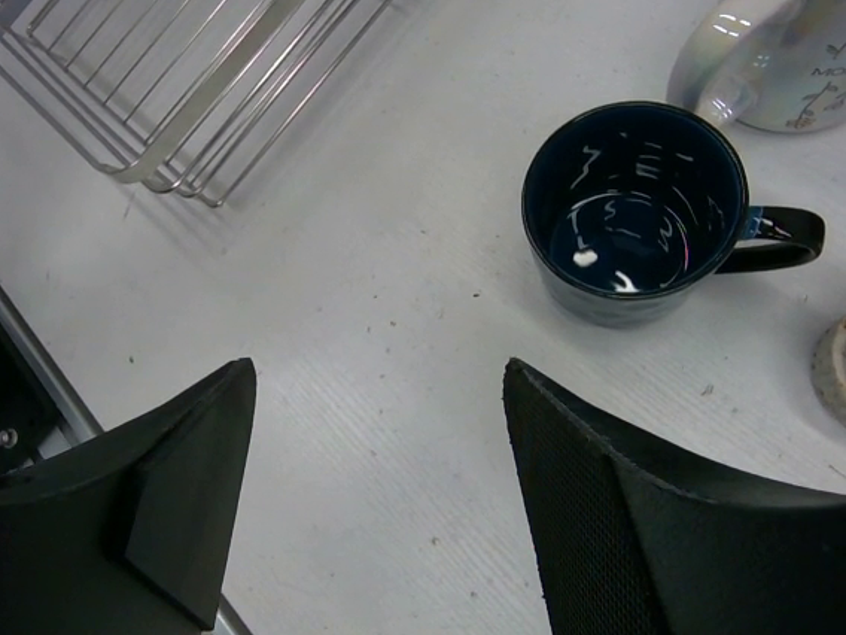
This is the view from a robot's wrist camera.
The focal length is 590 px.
**Question:** Which edge of the cup, left or right as the camera sees it, should a person grab to hold it at the end nearest the gripper?
**Answer:** left

**Question:** Sliding the cup straight sideways out of the frame, which way is the shorter trip, right or left?
**Answer:** right

